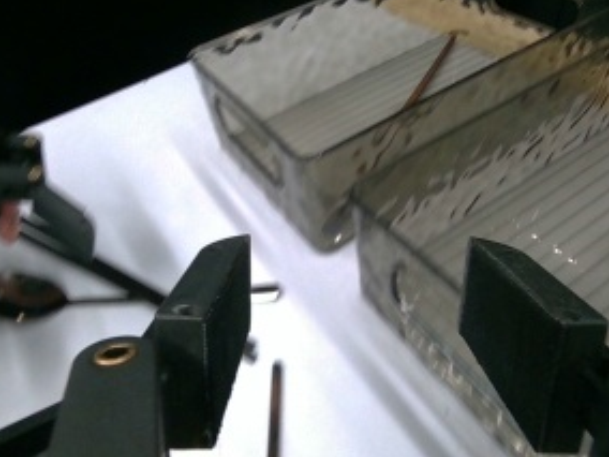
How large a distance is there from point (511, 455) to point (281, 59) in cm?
30.3

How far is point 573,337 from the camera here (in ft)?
0.220

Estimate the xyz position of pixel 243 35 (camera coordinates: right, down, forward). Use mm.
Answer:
(-44, -138, 336)

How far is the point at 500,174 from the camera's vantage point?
0.917 ft

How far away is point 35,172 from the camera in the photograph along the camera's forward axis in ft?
0.785

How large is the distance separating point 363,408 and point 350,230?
10.5 centimetres

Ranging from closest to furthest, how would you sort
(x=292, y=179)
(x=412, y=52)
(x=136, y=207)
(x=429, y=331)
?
(x=429, y=331)
(x=292, y=179)
(x=136, y=207)
(x=412, y=52)

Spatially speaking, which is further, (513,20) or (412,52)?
(412,52)

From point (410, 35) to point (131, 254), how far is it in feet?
0.995

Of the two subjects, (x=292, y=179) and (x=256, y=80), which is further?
(x=256, y=80)

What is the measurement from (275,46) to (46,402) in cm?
28.0

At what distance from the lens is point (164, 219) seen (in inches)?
12.98

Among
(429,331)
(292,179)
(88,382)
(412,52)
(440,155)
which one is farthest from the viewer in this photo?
(412,52)

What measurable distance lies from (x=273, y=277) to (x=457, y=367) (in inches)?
4.82

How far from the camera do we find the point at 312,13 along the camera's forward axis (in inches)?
13.95

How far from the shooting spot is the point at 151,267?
0.302 m

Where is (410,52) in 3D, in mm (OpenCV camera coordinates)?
(96, -160, 423)

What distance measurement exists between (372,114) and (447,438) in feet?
0.805

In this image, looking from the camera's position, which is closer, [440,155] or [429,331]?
[429,331]

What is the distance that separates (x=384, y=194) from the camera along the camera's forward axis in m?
0.227

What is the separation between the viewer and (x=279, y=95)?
1.252 ft

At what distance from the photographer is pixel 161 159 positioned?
37.7 centimetres

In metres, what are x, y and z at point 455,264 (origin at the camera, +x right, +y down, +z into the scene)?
(0.086, 0.021, 0.265)
